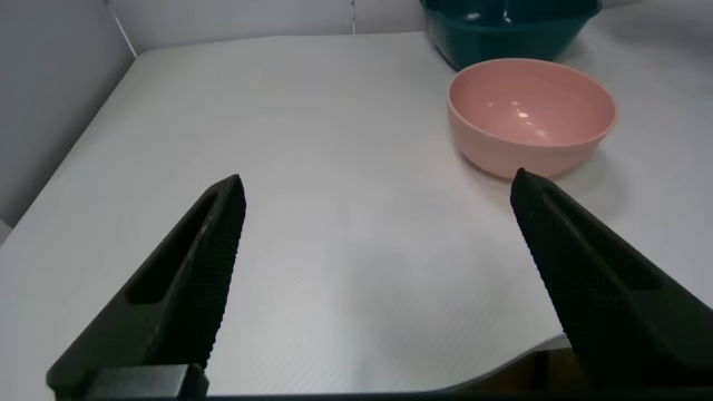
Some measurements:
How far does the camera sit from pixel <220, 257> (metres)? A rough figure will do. 0.09 m
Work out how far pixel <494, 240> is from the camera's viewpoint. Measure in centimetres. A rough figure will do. 32 cm
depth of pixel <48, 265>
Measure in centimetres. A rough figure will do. 33 cm
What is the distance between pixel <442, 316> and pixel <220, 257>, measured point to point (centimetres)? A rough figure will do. 22 cm
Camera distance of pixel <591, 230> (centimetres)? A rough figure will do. 9 cm
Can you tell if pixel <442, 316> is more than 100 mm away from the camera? yep
